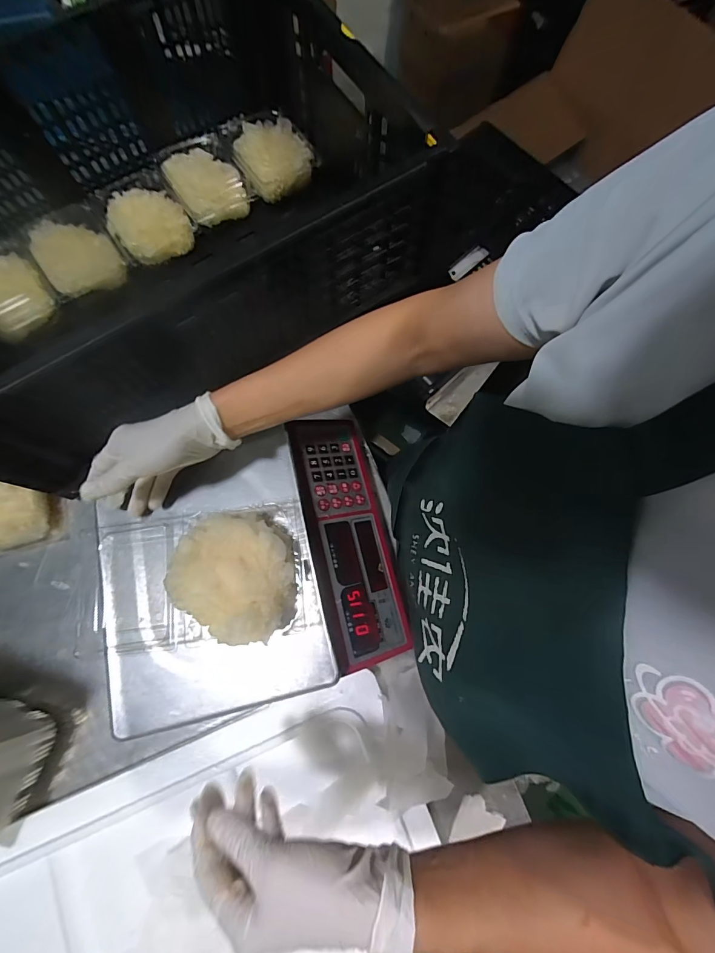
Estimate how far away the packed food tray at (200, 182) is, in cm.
59.9
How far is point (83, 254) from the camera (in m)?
0.548
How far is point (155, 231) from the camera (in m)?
0.559
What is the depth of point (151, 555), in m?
0.336
